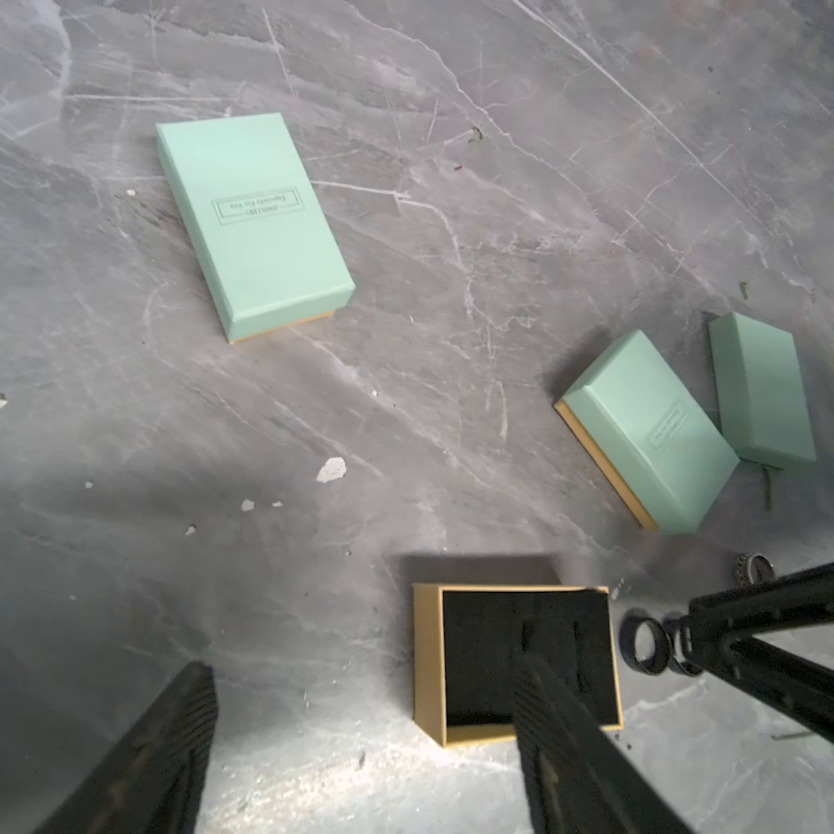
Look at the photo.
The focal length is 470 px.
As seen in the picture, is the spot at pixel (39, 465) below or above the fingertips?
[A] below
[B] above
B
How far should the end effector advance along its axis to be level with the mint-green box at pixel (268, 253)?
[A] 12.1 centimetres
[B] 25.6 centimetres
A
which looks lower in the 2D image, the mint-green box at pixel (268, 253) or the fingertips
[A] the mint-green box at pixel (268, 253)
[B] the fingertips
B
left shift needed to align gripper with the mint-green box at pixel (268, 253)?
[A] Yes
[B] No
A
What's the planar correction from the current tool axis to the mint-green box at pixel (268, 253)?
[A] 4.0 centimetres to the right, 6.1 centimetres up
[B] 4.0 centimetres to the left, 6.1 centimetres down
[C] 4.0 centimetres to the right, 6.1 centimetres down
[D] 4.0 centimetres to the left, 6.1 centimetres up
D
